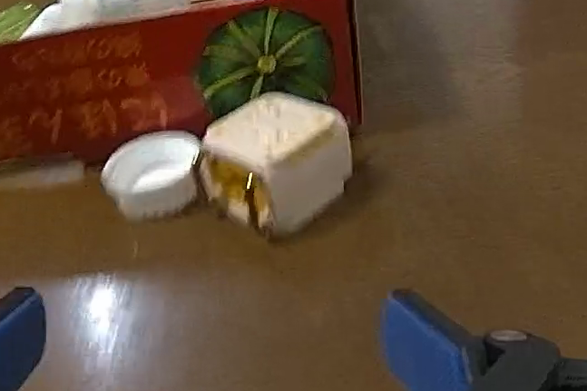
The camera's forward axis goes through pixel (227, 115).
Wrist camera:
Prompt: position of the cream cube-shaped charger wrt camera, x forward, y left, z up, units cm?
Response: (23.2, -2.1, -0.8)

